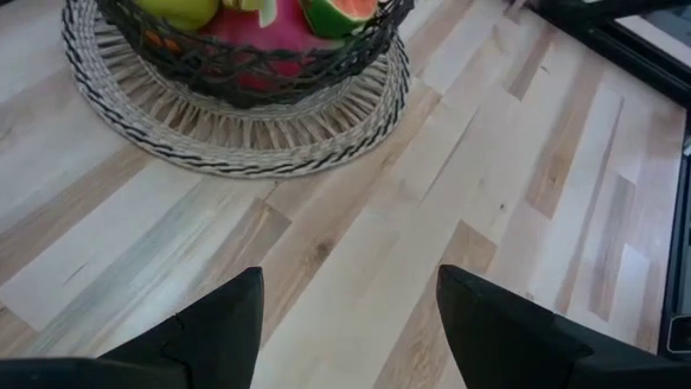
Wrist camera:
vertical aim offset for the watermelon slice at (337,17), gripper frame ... Up 10.3 cm
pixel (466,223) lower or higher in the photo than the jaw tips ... Higher
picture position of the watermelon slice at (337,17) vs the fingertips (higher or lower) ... Higher
